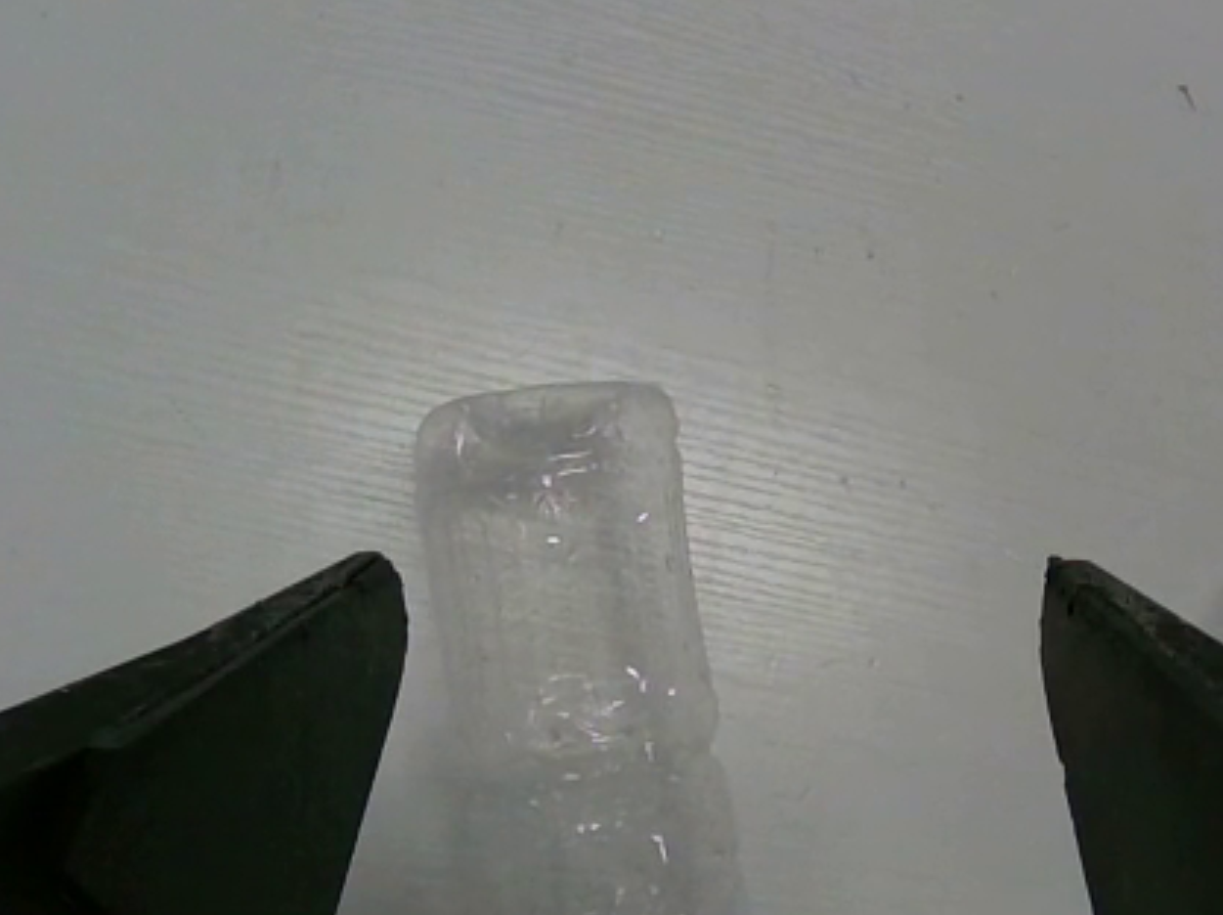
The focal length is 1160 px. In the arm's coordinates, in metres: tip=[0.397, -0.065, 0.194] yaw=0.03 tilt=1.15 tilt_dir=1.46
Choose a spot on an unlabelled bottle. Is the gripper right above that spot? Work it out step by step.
Unlabelled bottle: pixel (576, 678)
Spot straight below the gripper: (556, 665)
Offset right in the image ≈ 0.006 m
Offset up in the image ≈ -0.003 m
Image right, in the arm's axes = (cos(yaw), sin(yaw)) = (cos(0.03), sin(0.03)) = (1.000, 0.030)
Image up, in the arm's axes = (-sin(yaw), cos(yaw)) = (-0.030, 1.000)
Move = offset right × image right + offset up × image up = 0.006 × (1.000, 0.030) + (-0.003) × (-0.030, 1.000) = (0.006, -0.003) m
New position = tip + move = (0.397, -0.065) + (0.006, -0.003) = (0.403, -0.068) m
Length of the move = √(0.006² + (-0.003)²) = 0.007 m
Lined up (within 0.02 m)? 0.007 < 0.02, so yes
